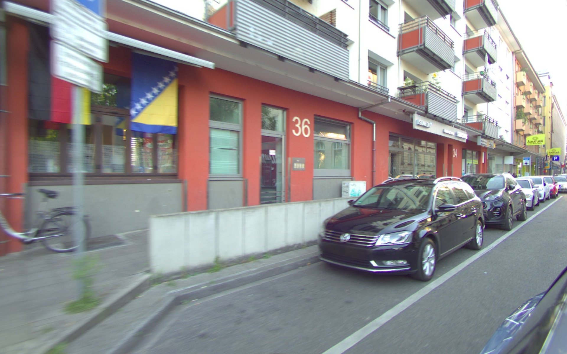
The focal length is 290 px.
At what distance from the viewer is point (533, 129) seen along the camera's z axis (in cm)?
3979

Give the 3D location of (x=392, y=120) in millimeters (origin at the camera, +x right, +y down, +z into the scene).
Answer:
(5106, -2318, 13324)

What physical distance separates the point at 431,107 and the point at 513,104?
96.3ft

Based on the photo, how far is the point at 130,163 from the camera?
6207mm

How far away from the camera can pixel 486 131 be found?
1966 cm

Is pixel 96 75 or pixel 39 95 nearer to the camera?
pixel 96 75

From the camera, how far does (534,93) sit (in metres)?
42.6

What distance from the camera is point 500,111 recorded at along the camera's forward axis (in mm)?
29338

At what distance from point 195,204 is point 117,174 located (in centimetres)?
173

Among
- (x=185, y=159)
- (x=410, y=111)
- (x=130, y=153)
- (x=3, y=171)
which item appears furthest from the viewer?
(x=410, y=111)

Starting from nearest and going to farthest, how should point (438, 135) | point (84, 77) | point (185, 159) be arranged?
point (84, 77) < point (185, 159) < point (438, 135)

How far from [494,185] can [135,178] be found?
33.2ft

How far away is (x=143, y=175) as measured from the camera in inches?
250

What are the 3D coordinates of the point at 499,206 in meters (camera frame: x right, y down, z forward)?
(6.11, 0.87, 8.15)

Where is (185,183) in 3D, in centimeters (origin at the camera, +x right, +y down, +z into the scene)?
(-215, 22, 665)

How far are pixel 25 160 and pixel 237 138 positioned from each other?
4399mm

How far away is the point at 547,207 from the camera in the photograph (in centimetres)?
1316

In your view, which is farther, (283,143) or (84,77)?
(283,143)

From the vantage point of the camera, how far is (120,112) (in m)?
6.05

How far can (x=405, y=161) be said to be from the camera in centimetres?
5021

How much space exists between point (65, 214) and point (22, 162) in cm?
110

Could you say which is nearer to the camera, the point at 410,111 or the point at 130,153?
the point at 130,153

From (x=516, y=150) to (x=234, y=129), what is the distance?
3875 cm
